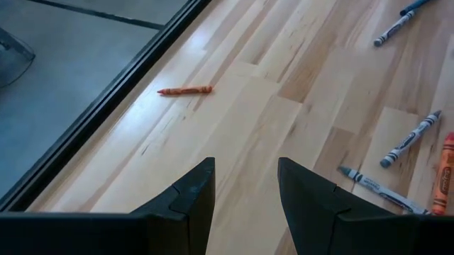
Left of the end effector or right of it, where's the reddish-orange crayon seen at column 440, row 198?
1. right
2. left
1
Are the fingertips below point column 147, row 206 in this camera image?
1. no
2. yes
1
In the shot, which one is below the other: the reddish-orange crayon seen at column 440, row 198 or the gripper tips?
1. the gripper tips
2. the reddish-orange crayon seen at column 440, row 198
2
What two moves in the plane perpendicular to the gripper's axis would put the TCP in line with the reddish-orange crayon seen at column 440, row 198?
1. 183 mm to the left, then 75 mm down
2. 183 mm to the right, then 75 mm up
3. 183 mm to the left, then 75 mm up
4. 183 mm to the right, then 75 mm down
4
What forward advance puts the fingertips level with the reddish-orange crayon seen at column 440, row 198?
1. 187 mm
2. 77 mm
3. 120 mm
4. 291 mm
2
